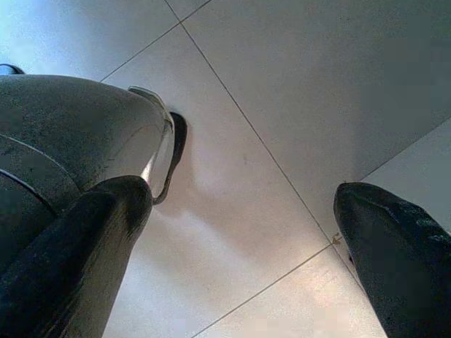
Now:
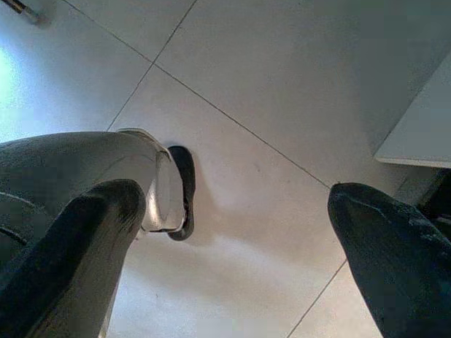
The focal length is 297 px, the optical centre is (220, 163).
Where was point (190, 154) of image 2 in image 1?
[186, 126]
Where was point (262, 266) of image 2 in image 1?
[217, 251]
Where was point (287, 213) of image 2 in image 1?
[257, 211]
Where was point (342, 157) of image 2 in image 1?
[325, 177]
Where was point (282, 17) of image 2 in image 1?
[319, 25]
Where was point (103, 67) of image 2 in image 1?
[127, 7]
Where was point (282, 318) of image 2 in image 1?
[219, 302]
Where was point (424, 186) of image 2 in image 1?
hidden
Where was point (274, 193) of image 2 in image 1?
[251, 189]
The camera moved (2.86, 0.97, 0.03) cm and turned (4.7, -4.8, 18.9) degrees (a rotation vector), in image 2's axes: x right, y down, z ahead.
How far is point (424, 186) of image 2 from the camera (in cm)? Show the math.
Match in image 1: hidden, so can't triangulate
Estimated depth: about 62.4 cm
